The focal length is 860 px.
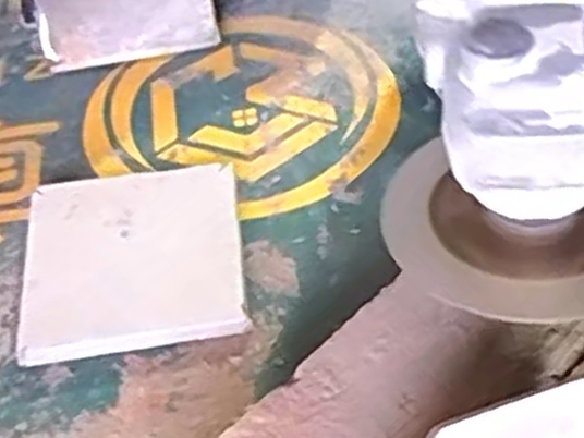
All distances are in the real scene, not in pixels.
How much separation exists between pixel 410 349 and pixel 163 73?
0.862 ft

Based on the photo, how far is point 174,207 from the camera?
0.439 m

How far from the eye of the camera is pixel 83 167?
47.7 centimetres

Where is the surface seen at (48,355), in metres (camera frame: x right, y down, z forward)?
(-0.103, 0.060, 0.392)

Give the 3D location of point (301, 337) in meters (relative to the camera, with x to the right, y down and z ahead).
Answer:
(0.005, 0.053, 0.389)

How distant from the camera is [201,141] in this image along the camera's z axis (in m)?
0.478

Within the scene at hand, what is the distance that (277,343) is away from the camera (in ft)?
1.274

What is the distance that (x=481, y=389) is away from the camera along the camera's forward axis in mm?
310

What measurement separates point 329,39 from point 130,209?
16.8cm

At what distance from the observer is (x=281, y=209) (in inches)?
17.35

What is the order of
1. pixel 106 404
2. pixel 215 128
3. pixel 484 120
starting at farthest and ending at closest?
pixel 215 128, pixel 106 404, pixel 484 120

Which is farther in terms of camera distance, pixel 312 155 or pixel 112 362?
pixel 312 155

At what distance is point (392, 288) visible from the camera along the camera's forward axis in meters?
0.344

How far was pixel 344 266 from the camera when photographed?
1.346 feet

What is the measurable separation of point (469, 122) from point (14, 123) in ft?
1.091

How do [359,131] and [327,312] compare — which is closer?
[327,312]

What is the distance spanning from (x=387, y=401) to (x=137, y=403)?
4.69 inches

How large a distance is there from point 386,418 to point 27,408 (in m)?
0.163

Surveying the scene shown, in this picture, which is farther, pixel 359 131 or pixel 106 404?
pixel 359 131

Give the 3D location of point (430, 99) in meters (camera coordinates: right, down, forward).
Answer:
(0.078, -0.066, 0.474)

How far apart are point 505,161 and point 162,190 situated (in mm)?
243

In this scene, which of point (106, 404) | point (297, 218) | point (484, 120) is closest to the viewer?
point (484, 120)

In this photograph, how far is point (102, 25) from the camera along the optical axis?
0.516 meters
